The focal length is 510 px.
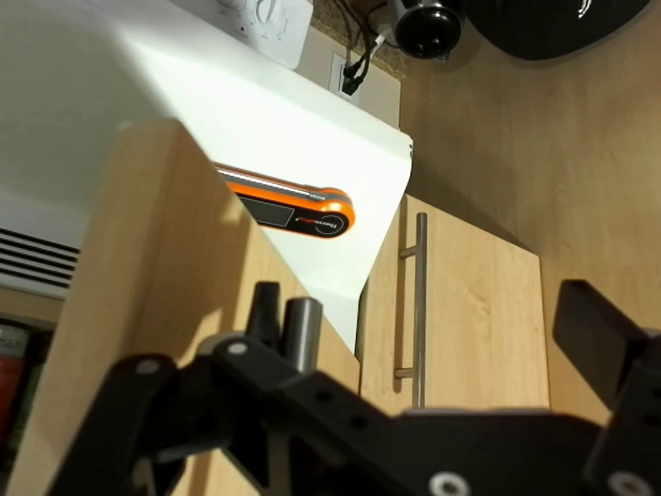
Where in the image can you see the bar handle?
(302, 337)

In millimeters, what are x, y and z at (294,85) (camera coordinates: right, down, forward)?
(-24, -109, 339)

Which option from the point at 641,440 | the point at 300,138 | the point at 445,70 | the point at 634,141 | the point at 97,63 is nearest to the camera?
the point at 641,440

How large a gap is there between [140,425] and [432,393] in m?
0.47

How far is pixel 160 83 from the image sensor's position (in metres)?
0.30

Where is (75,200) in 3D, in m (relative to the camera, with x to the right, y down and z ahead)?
(-0.185, -0.035, 0.365)

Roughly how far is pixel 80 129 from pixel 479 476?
326 mm

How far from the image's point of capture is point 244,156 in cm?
35.5

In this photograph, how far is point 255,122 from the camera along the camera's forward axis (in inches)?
13.22

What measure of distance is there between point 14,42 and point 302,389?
28.4 cm

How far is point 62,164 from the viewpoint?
34.0 cm

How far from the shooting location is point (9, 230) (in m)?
0.35

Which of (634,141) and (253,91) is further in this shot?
(634,141)

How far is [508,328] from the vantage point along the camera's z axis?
2.074 feet

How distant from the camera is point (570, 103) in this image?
759 mm

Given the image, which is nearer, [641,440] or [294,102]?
[641,440]

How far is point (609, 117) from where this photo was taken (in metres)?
0.70

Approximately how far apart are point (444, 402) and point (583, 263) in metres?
0.29
